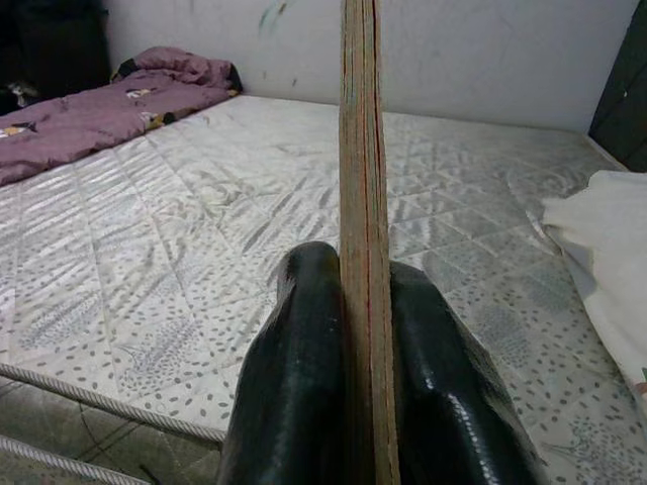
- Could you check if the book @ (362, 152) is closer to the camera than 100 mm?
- yes
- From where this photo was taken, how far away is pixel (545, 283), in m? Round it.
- The depth is 0.65 m.
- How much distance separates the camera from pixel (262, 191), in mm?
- I'd estimate 862 mm.
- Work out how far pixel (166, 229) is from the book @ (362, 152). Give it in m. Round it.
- Around 0.69 m, point to point.
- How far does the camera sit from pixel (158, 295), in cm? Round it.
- It's about 56 cm away.
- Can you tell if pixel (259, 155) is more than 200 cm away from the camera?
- no
